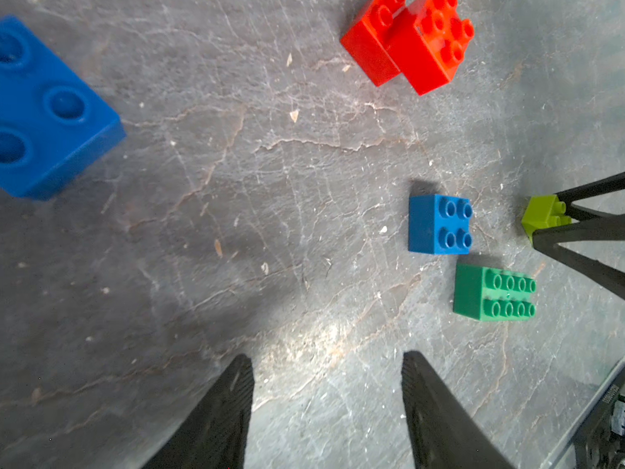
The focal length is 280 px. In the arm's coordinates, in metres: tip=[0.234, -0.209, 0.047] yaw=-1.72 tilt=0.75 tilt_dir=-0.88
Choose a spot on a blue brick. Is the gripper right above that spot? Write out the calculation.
Blue brick: at (439, 215)
Going straight down, the gripper lands at: (282, 337)
Offset right in the image ≈ 0.086 m
Offset up in the image ≈ 0.052 m
Image right, in the arm's axes = (cos(yaw), sin(yaw)) = (cos(-1.72), sin(-1.72)) = (-0.149, -0.989)
Image up, in the arm's axes = (-sin(yaw), cos(yaw)) = (0.989, -0.149)
Move = offset right · image right + offset up · image up = 0.086 · (-0.149, -0.989) + 0.052 · (0.989, -0.149) = (0.039, -0.093) m
Goal = tip + move = (0.234, -0.209) + (0.039, -0.093) = (0.273, -0.302) m
Distance to move = √(0.039² + (-0.093)²) = 0.101 m
Lined up (within 0.02 m)? 0.101 ≥ 0.02, so no
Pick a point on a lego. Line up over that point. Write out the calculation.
Lego: at (492, 291)
Going straight down, the gripper lands at: (282, 337)
Offset right in the image ≈ 0.139 m
Offset up in the image ≈ 0.008 m
Image right, in the arm's axes = (cos(yaw), sin(yaw)) = (cos(-1.72), sin(-1.72)) = (-0.149, -0.989)
Image up, in the arm's axes = (-sin(yaw), cos(yaw)) = (0.989, -0.149)
Move = offset right · image right + offset up · image up = 0.139 · (-0.149, -0.989) + 0.008 · (0.989, -0.149) = (-0.013, -0.139) m
Goal = tip + move = (0.234, -0.209) + (-0.013, -0.139) = (0.221, -0.348) m
Distance to move = √((-0.013)² + (-0.139)²) = 0.140 m
Lined up to begin with (within 0.02 m)? 0.140 ≥ 0.02, so no
